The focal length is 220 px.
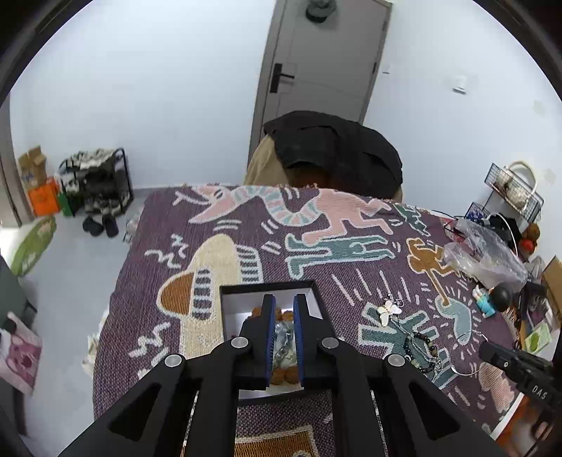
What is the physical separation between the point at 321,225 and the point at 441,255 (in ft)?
1.044

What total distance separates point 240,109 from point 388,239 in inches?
55.47

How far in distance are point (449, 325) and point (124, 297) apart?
50.6 centimetres

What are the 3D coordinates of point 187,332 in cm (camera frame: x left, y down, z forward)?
(11.1, 10.1, 21.9)

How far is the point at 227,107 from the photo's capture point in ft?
4.205

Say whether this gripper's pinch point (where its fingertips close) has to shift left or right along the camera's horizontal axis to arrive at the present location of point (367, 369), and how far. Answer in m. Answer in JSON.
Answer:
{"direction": "right", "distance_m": 0.032}

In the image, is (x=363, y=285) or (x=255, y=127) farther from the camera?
(x=255, y=127)

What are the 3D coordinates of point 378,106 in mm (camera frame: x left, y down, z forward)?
(-737, -1062, 1296)

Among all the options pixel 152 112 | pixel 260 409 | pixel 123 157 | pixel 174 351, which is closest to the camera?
pixel 260 409

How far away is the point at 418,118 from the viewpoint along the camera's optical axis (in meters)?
0.961

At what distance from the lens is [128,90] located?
3.074 feet

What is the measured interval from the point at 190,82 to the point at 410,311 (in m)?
1.672

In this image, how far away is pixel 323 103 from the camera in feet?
4.531

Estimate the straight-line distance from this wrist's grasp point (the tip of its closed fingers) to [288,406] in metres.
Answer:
0.141

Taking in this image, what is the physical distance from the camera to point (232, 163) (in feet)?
5.264

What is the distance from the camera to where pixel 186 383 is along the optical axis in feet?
0.205

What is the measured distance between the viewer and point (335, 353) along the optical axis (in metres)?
0.073

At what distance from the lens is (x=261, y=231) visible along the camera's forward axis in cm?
37.3

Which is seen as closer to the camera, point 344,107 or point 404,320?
point 404,320

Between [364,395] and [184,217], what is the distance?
1.255 feet

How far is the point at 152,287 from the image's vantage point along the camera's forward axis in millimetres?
248

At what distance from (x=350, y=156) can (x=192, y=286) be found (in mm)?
593

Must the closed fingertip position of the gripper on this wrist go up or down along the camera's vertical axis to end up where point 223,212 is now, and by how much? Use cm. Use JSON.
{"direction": "up", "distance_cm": 9.4}

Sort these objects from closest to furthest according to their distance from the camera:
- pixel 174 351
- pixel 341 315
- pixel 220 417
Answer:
pixel 220 417 → pixel 174 351 → pixel 341 315

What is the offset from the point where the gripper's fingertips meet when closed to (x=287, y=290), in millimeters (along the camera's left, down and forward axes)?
(-5, 16, 105)

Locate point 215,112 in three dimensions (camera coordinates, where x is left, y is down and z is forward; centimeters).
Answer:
(48.1, -94.1, 128.4)

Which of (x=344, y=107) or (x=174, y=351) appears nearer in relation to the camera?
(x=174, y=351)
